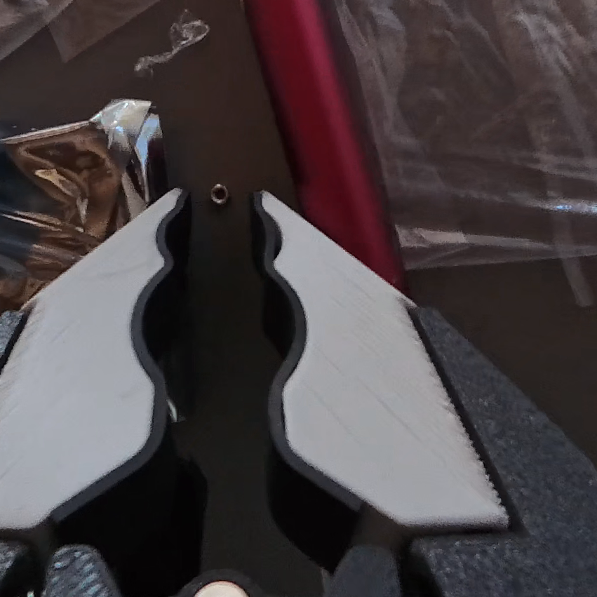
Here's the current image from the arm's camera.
* **range to the tiny nut at (219,193) (centimeters):** 15.5
* **range to the surface at (256,6) (centimeters):** 13.6
* **range to the surface at (229,527) (centimeters):** 15.6
* **range to the surface at (62,301) (centimeters):** 9.2
* **range to the surface at (570,472) (centimeters):** 7.6
* **range to the surface at (324,280) (centimeters):** 10.3
